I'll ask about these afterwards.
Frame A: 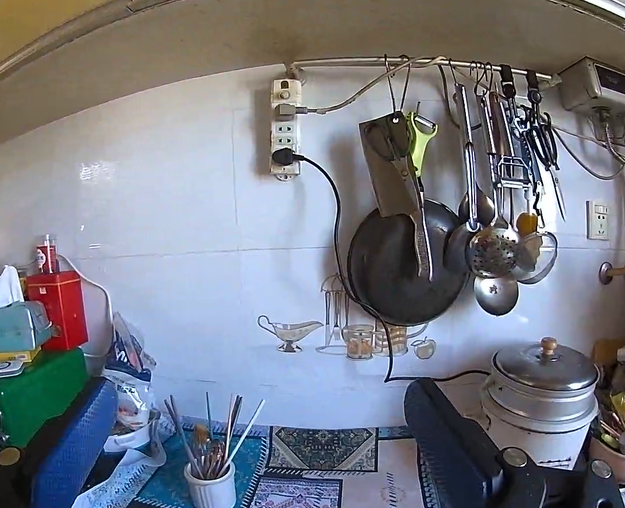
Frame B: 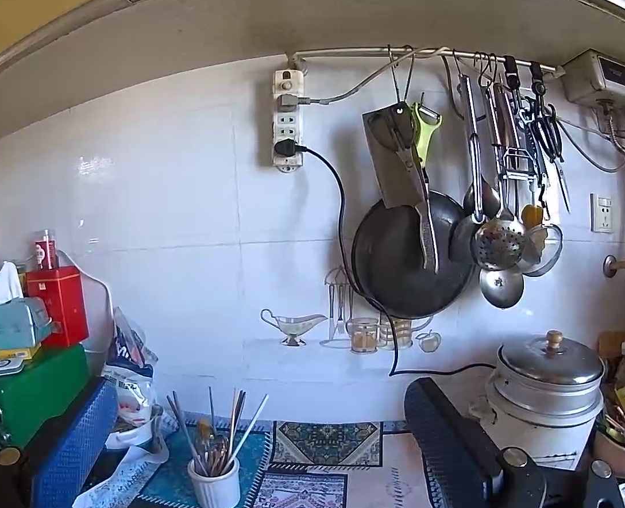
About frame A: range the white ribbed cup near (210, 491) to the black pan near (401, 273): 50.9 cm
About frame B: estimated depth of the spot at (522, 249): 57.1 cm
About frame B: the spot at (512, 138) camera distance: 53.4 cm
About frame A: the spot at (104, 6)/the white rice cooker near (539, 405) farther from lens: the white rice cooker near (539, 405)
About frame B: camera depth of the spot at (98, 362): 75.1 cm
